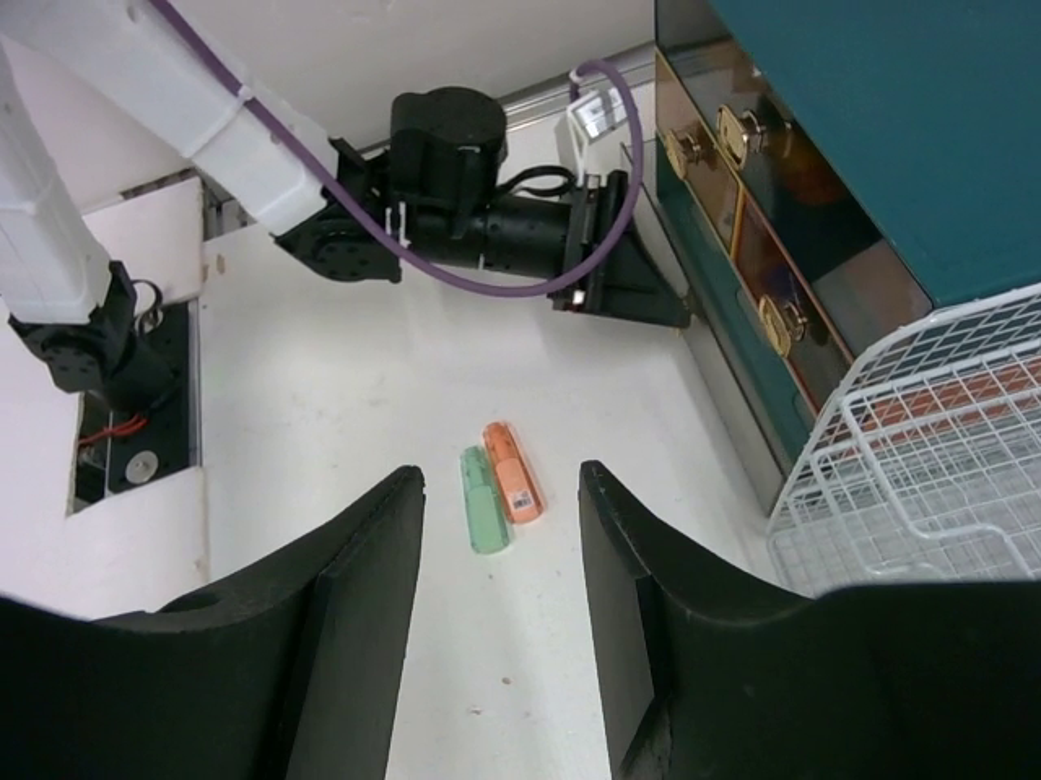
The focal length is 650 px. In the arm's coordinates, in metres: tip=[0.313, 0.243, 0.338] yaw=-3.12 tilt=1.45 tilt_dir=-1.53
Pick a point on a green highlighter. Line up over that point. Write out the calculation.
Green highlighter: at (490, 535)
Going straight down, the gripper lands at: (584, 688)
Error right in the picture ~ -0.062 m
Error up in the picture ~ 0.102 m
Picture right, in the arm's axes = (cos(yaw), sin(yaw)) = (cos(-3.12), sin(-3.12)) = (-1.000, -0.022)
Picture up, in the arm's axes = (-sin(yaw), cos(yaw)) = (0.022, -1.000)
Move = error right * picture right + error up * picture up = -0.062 * (-1.000, -0.022) + 0.102 * (0.022, -1.000) = (0.064, -0.101) m
Target = tip + move = (0.313, 0.243) + (0.064, -0.101) = (0.377, 0.142) m
Length of the move = sqrt(0.064**2 + (-0.101)**2) = 0.120 m
Lined up to begin with (within 0.02 m)? 0.120 >= 0.02, so no
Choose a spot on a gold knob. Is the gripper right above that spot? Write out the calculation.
Gold knob: at (783, 317)
Going straight down, the gripper lands at: (584, 688)
Error right in the picture ~ 0.133 m
Error up in the picture ~ 0.173 m
Picture right, in the arm's axes = (cos(yaw), sin(yaw)) = (cos(-3.12), sin(-3.12)) = (-1.000, -0.022)
Picture up, in the arm's axes = (-sin(yaw), cos(yaw)) = (0.022, -1.000)
Move = error right * picture right + error up * picture up = 0.133 * (-1.000, -0.022) + 0.173 * (0.022, -1.000) = (-0.129, -0.176) m
Target = tip + move = (0.313, 0.243) + (-0.129, -0.176) = (0.184, 0.067) m
Length of the move = sqrt((-0.129)**2 + (-0.176)**2) = 0.218 m
Lined up (within 0.02 m)? 0.218 >= 0.02, so no
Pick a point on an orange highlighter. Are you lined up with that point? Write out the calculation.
Orange highlighter: at (514, 480)
Going straight down, the gripper lands at: (584, 688)
Error right in the picture ~ -0.043 m
Error up in the picture ~ 0.142 m
Picture right, in the arm's axes = (cos(yaw), sin(yaw)) = (cos(-3.12), sin(-3.12)) = (-1.000, -0.022)
Picture up, in the arm's axes = (-sin(yaw), cos(yaw)) = (0.022, -1.000)
Move = error right * picture right + error up * picture up = -0.043 * (-1.000, -0.022) + 0.142 * (0.022, -1.000) = (0.046, -0.141) m
Target = tip + move = (0.313, 0.243) + (0.046, -0.141) = (0.359, 0.102) m
Length of the move = sqrt(0.046**2 + (-0.141)**2) = 0.148 m
Lined up (within 0.02 m)? 0.148 >= 0.02, so no
